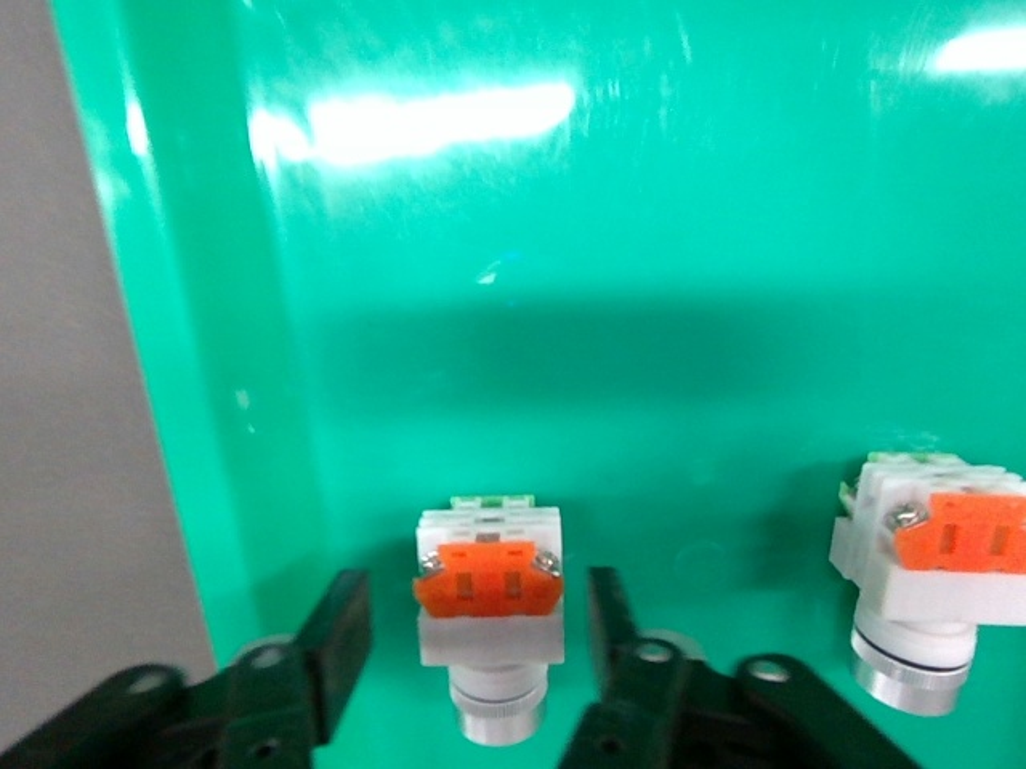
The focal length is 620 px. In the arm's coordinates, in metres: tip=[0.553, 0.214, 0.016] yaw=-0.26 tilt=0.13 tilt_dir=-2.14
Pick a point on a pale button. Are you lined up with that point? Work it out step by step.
Pale button: at (486, 617)
Where the gripper would land: (478, 626)
Gap right in the picture ~ 0.003 m
Gap up in the picture ~ 0.009 m
Picture right, in the arm's axes = (cos(yaw), sin(yaw)) = (cos(-0.26), sin(-0.26)) = (0.966, -0.257)
Picture up, in the arm's axes = (-sin(yaw), cos(yaw)) = (0.257, 0.966)
Move = gap right * picture right + gap up * picture up = 0.003 * (0.966, -0.257) + 0.009 * (0.257, 0.966) = (0.005, 0.008) m
Target = tip + move = (0.553, 0.214) + (0.005, 0.008) = (0.558, 0.222) m
Length of the move = sqrt(0.005**2 + 0.008**2) = 0.009 m
Lined up (within 0.02 m)? 0.009 < 0.02, so yes
